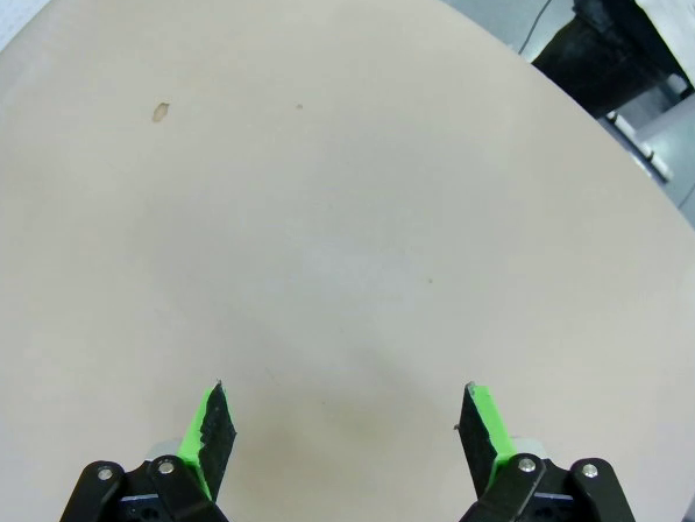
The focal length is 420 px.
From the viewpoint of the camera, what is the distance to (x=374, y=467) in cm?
23.9

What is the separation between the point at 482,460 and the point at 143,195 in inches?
9.52

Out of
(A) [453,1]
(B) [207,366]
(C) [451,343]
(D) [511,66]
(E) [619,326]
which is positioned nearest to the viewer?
(B) [207,366]

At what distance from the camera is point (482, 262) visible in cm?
27.5

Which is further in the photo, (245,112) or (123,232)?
(245,112)

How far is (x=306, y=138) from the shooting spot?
0.895 feet

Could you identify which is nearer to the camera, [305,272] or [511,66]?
[305,272]

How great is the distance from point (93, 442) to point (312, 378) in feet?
0.484

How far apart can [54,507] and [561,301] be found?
1.265 feet

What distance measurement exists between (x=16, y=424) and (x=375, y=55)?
0.370 meters

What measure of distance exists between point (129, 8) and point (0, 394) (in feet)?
1.021

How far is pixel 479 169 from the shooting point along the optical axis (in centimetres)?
28.9

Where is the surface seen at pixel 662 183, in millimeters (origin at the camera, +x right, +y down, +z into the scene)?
(1306, -325, 1386)

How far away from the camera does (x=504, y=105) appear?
305 mm

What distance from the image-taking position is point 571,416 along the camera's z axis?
0.265 m

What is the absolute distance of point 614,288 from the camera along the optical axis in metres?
0.290

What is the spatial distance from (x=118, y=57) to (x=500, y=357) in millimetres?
353

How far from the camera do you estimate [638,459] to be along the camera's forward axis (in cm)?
26.7

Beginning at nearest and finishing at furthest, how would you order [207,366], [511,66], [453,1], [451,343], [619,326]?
[207,366] → [451,343] → [619,326] → [511,66] → [453,1]

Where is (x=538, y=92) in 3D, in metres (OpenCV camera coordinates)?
(0.162, -0.143, 0.315)

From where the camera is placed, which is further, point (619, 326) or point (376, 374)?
point (619, 326)

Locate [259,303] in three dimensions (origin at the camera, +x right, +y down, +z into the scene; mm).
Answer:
(-53, 25, 248)

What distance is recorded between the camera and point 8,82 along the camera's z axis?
24.5 cm
